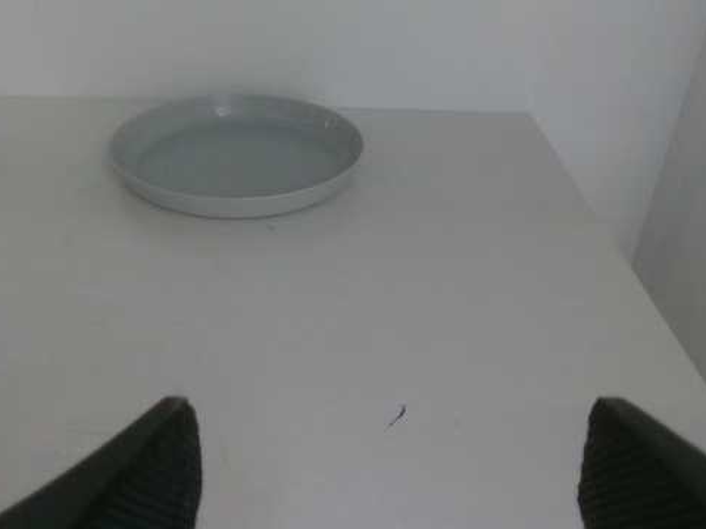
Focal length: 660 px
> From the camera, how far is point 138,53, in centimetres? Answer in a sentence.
Seen from the camera, point 138,53 lies at a depth of 59.1 centimetres.
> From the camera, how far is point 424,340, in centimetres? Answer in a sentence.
Seen from the camera, point 424,340 lies at a depth of 35.4 centimetres.
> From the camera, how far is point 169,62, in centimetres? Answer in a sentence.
Seen from the camera, point 169,62 lies at a depth of 59.6 centimetres.
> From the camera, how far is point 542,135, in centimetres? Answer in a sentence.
Seen from the camera, point 542,135 lies at a depth of 58.2 centimetres.
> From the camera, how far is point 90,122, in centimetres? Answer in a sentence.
Seen from the camera, point 90,122 lies at a depth of 56.6 centimetres.
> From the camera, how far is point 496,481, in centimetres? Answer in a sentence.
Seen from the camera, point 496,481 lies at a depth of 28.2 centimetres.
